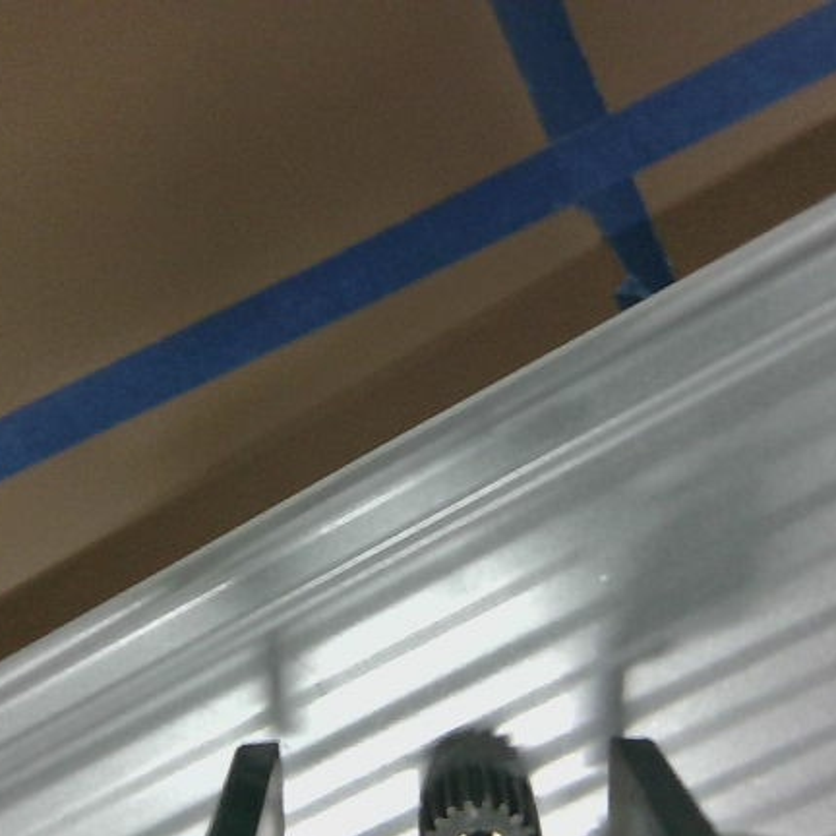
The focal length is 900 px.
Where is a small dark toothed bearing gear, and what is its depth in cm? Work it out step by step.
Pixel: (478, 811)
Endpoints: (420, 816), (537, 816)
Apparent size = 537 - 420 = 117 px
Actual size ≈ 2.0 cm
Depth = focal length · actual size / apparent size = 900 · 2.0 / 117 = 15.4 cm
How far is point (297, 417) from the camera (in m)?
0.154
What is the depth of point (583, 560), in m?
0.155
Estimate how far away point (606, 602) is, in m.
0.156
